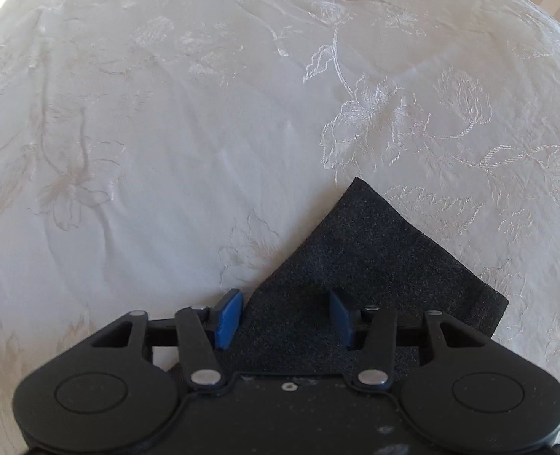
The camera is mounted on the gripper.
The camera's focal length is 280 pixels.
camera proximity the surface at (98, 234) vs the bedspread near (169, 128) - The surface at (98, 234)
